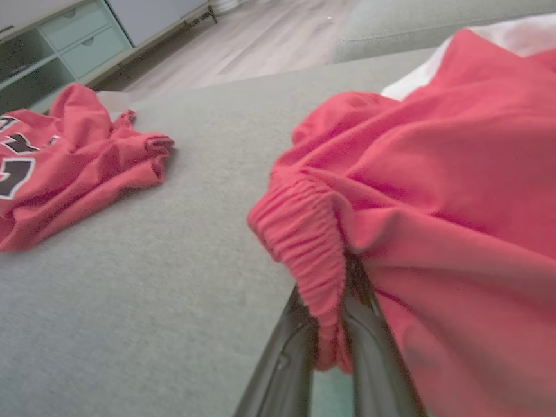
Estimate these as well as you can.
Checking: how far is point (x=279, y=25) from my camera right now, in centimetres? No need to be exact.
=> 220 cm.
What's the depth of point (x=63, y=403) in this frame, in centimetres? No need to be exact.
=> 16 cm.
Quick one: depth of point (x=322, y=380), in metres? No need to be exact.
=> 0.11 m.
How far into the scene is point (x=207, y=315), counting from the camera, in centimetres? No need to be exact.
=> 15 cm.
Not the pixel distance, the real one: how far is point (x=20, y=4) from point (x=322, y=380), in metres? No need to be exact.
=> 2.75 m.
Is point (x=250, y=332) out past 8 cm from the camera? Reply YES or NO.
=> YES.
